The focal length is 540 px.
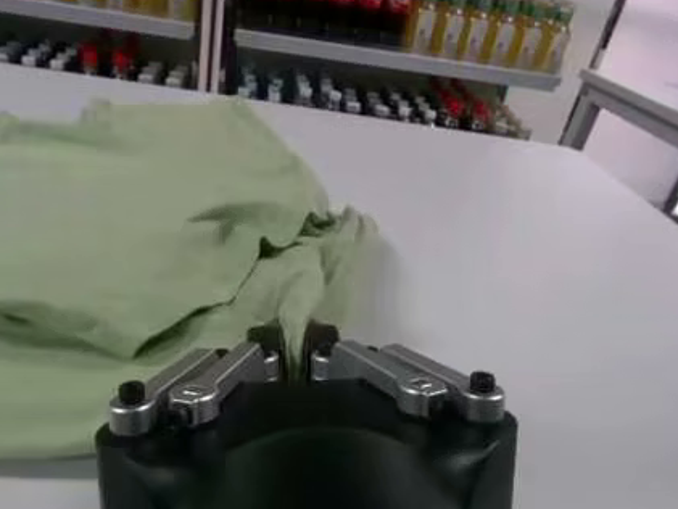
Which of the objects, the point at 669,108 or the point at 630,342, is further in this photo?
the point at 669,108

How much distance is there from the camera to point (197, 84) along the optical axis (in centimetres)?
128.2

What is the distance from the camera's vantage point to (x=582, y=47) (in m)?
1.437

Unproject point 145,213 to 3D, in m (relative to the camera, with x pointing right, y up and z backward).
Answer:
(-0.122, 0.026, -0.330)

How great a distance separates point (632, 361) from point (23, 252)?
1.128ft

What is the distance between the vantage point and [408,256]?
1.191ft

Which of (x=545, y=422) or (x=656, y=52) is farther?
(x=656, y=52)

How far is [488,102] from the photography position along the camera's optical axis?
1.635 m

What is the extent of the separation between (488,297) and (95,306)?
230 mm

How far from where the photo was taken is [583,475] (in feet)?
0.764

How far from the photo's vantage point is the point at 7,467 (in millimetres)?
213

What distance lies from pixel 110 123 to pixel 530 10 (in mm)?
1287

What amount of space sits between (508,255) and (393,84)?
1.372 meters

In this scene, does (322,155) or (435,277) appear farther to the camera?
(322,155)

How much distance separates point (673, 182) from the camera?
2.445 metres

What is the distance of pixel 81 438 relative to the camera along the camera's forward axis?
0.224 meters

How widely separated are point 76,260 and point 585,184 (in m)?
0.486

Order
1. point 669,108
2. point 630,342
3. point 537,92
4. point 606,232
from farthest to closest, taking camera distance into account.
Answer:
point 537,92 → point 669,108 → point 606,232 → point 630,342

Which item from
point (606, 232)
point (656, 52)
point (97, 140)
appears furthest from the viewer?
point (656, 52)

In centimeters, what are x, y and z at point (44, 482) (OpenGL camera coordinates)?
(-12.0, -9.3, -21.0)

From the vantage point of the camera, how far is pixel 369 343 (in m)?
0.287

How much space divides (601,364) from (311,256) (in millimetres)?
171

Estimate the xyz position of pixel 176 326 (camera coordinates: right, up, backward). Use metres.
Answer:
(-0.083, -0.036, -0.266)
